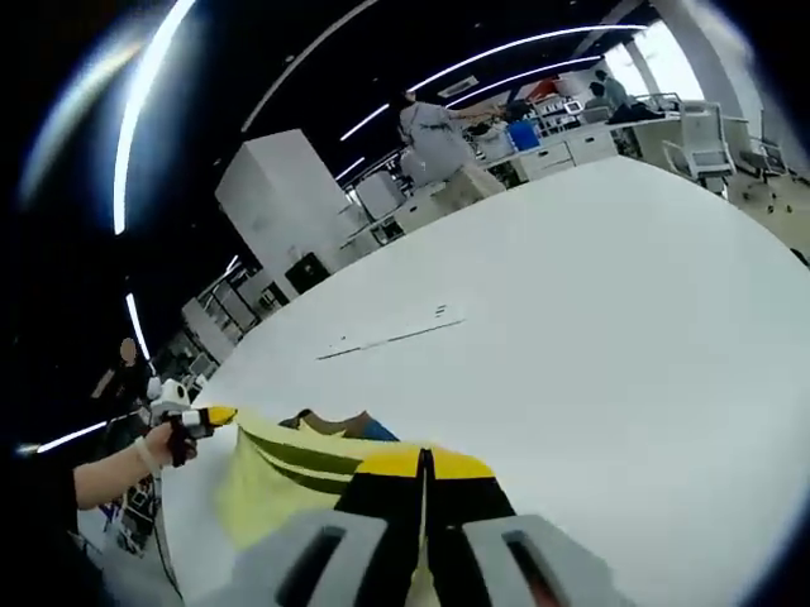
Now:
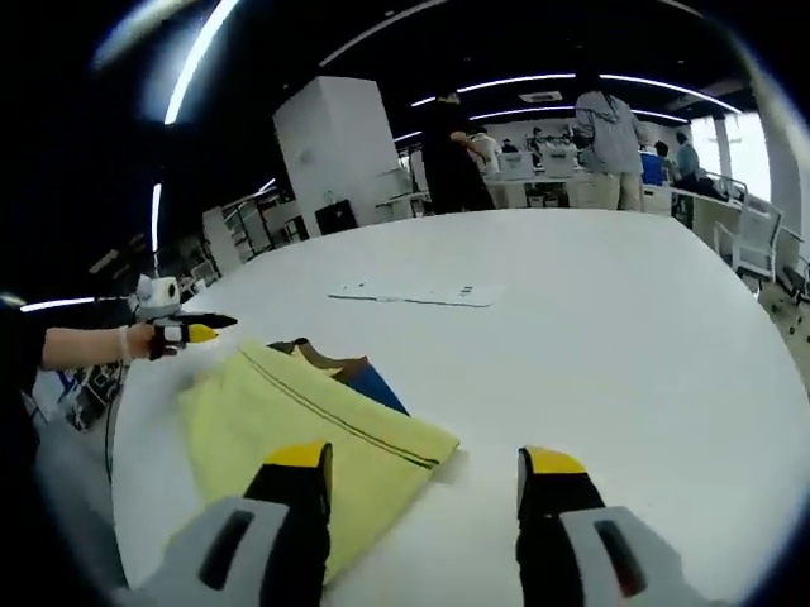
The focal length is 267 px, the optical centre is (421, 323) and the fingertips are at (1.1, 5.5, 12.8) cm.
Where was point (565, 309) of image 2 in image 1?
[535, 297]
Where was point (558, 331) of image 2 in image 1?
[535, 324]
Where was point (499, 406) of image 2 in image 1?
[493, 423]
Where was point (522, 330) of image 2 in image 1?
[500, 335]
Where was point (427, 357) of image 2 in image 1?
[418, 394]
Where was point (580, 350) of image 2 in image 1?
[561, 337]
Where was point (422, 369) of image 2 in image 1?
[416, 409]
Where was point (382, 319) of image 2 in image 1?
[371, 367]
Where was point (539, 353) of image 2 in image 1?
[522, 354]
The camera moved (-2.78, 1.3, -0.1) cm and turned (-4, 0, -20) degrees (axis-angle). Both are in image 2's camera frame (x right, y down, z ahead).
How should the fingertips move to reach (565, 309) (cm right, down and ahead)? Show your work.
Same point in image 1: (535, 297)
Lens distortion: too large to triangulate
Estimated depth ≈ 26.2 cm
Right of the camera ≈ 15.7 cm
Down from the camera ≈ -1.5 cm
Offset = (right, down, depth) − fingertips = (15.7, -1.5, 26.2) − (1.1, 5.5, 12.8) = (14.6, -7.0, 13.4) cm
Is that point where the fingertips would close? no
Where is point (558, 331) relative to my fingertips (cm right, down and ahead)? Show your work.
Same point in image 1: (535, 324)
Lens distortion: too large to triangulate
Estimated depth ≈ 23.5 cm
Right of the camera ≈ 13.3 cm
Down from the camera ≈ 0.9 cm
Offset = (right, down, depth) − fingertips = (13.3, 0.9, 23.5) − (1.1, 5.5, 12.8) = (12.2, -4.6, 10.7) cm
Is that point where the fingertips would close? no
